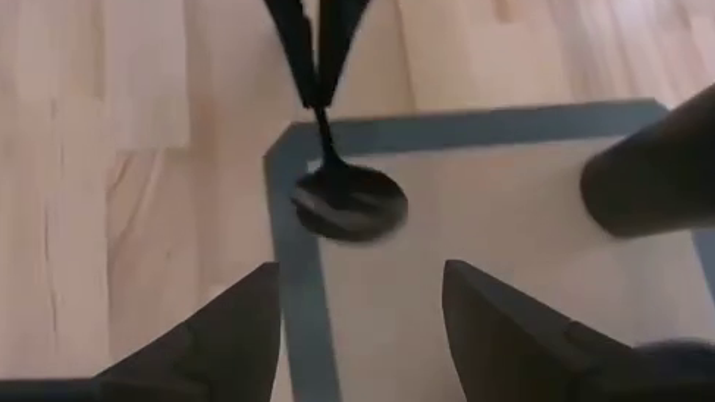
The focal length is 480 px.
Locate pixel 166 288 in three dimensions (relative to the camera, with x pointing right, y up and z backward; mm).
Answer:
(-99, -45, -240)

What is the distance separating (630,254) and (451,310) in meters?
0.259

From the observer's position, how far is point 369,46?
11.99 inches

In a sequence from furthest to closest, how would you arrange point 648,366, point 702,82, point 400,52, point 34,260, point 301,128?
1. point 702,82
2. point 400,52
3. point 301,128
4. point 34,260
5. point 648,366

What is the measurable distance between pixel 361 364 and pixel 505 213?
0.126 metres

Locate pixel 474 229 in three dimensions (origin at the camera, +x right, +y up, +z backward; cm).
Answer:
(6.9, -1.7, -28.9)

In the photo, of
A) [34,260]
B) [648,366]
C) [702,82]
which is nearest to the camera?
[648,366]

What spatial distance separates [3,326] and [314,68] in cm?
19.6

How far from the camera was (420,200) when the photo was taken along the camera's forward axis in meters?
0.286

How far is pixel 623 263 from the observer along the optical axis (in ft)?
1.010

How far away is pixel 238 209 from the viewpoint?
0.849ft

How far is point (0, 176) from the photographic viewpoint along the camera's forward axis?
23.4cm

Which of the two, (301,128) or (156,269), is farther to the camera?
(301,128)

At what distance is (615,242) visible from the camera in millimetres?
310

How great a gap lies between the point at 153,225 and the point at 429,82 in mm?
188

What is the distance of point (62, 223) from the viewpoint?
235 millimetres

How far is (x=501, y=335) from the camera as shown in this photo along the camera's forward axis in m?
0.080

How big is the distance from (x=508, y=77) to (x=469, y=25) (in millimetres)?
44

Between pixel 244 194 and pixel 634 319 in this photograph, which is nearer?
pixel 244 194

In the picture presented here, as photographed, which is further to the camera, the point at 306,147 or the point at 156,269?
the point at 306,147

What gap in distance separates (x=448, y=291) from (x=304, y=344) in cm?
16.4

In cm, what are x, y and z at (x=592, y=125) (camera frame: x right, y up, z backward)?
(15.6, 5.1, -32.9)

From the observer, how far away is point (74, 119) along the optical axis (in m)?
0.250
